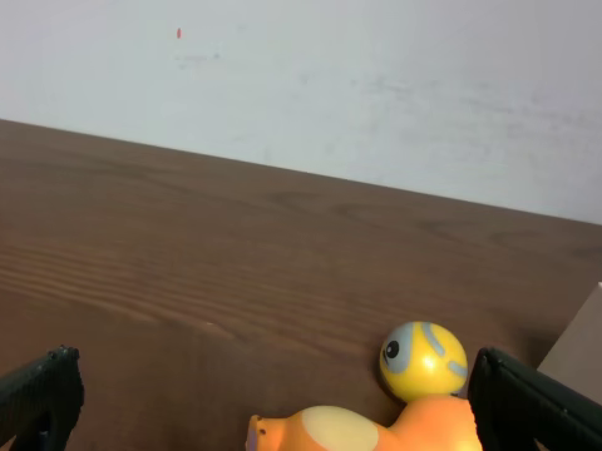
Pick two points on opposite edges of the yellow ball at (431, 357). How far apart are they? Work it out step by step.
True span ≈ 5.6 cm
Endpoints: (380, 367), (464, 351)
Apparent span = √((464 − 380)² + (367 − 351)²) = 86 px
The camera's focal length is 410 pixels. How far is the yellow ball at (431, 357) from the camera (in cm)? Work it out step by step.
Depth = focal length × true span / apparent span = 410 × 5.6 / 86 = 26.7 cm
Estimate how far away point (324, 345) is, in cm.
33.3
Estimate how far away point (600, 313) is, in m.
0.270
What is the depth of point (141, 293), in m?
0.355
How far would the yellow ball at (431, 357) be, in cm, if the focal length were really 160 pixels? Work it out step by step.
Depth = focal length × true span / apparent span = 160 × 5.6 / 86 = 10.4 cm
